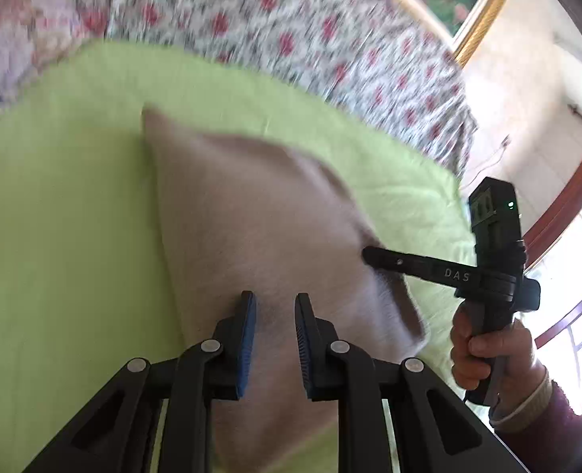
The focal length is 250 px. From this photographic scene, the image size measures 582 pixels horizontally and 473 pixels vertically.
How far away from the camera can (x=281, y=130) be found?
0.394 meters

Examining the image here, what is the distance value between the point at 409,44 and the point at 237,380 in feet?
2.471

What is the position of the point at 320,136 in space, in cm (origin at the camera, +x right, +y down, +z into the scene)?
(6.0, -19.4, 45.4)

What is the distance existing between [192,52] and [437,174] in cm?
80.0

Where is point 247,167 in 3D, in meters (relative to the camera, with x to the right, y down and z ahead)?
(-0.039, -0.062, 0.215)

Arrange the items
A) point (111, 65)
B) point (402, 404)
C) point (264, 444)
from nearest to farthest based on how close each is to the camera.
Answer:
point (402, 404) < point (264, 444) < point (111, 65)

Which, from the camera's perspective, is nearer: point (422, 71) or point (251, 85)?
point (251, 85)

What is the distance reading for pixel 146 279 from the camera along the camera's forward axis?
159 millimetres

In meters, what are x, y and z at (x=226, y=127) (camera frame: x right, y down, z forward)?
(-0.092, -0.158, 0.325)

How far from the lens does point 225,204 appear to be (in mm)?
163

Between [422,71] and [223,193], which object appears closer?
[223,193]

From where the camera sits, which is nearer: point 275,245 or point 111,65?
point 275,245

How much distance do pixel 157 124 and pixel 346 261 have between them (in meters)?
0.215

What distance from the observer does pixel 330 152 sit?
0.451 meters

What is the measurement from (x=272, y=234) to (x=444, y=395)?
0.478 feet

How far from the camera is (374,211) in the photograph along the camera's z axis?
0.421 metres

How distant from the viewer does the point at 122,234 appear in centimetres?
16.7

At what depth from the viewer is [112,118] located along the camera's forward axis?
22.1 cm

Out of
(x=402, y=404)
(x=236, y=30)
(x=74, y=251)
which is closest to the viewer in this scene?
(x=402, y=404)

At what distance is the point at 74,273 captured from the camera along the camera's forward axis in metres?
0.126

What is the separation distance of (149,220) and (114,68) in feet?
1.017

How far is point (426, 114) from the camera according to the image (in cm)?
62.7

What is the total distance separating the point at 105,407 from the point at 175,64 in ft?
1.563
